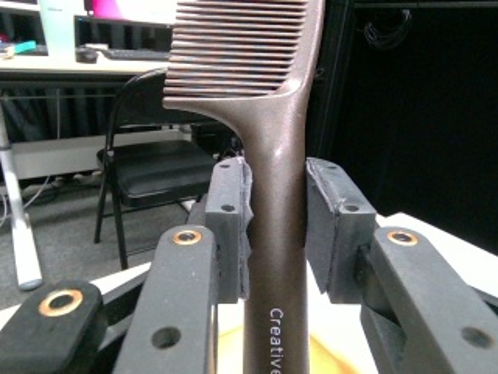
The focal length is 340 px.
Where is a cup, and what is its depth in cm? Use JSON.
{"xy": [63, 42], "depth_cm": 95.1}
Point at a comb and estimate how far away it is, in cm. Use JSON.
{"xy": [243, 50], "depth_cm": 11.0}
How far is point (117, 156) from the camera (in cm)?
119.5
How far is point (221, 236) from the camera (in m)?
0.081
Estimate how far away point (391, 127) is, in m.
1.244
